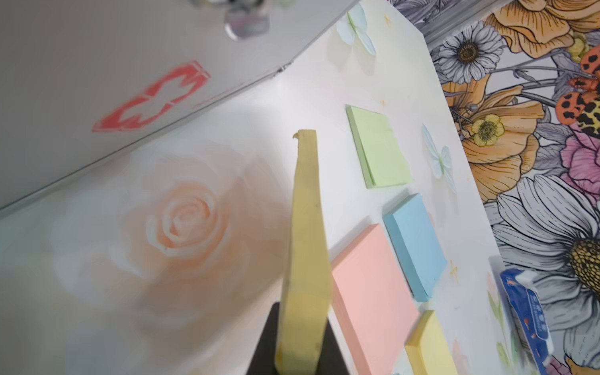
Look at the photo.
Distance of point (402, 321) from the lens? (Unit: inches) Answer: Around 8.8 inches.
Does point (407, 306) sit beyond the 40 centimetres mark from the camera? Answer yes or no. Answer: no
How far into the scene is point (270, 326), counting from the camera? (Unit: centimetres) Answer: It's about 8.4 centimetres away.
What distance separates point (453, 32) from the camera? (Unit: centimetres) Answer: Point (453, 32) sits about 59.5 centimetres away.
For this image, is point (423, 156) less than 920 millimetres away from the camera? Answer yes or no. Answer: yes
